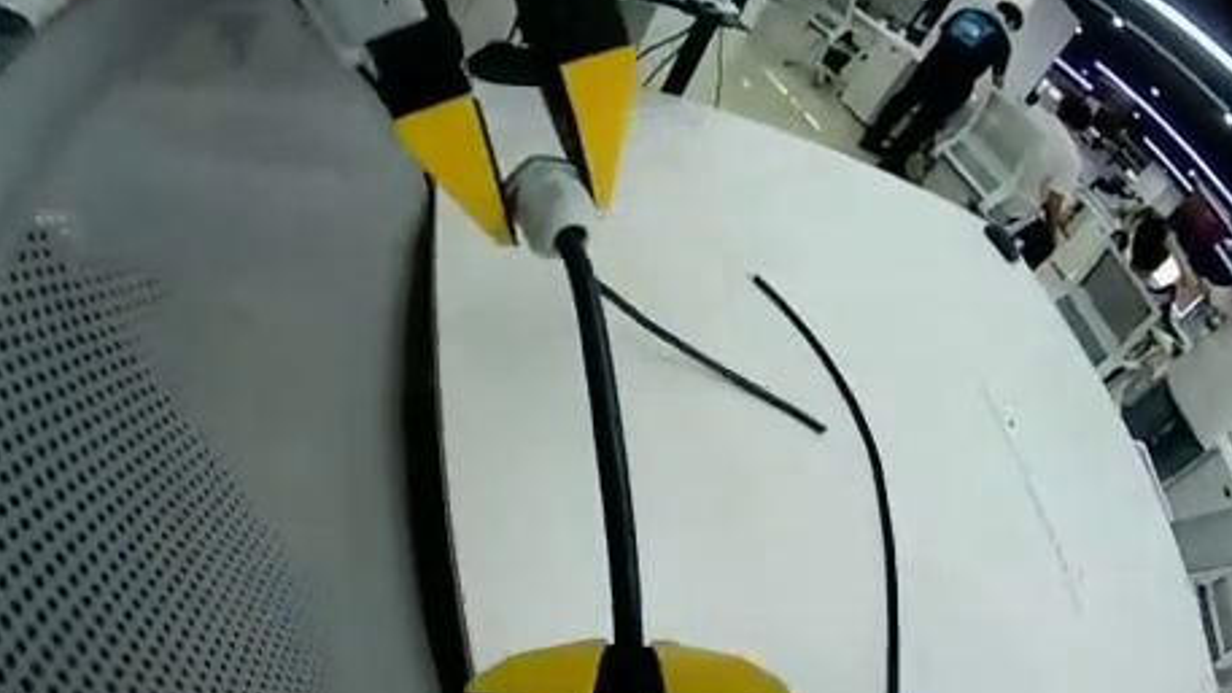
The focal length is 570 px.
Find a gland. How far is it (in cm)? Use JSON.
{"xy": [551, 214], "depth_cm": 14.1}
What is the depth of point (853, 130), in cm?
380.1
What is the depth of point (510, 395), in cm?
31.9
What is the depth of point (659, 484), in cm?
32.5
